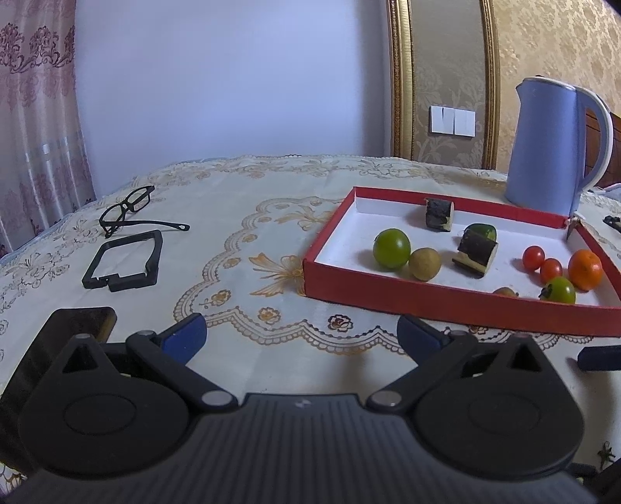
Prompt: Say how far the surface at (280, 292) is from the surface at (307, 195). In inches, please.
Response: roughly 9.3 in

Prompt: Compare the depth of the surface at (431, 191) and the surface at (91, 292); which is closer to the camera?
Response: the surface at (91, 292)

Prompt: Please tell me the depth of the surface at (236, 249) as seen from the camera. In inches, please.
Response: roughly 11.9 in

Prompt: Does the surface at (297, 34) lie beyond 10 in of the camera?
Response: yes

